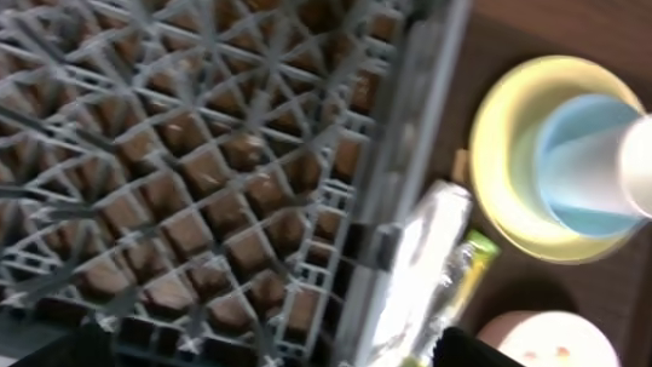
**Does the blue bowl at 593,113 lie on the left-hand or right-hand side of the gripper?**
right

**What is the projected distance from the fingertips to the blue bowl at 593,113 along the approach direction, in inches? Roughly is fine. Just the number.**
10

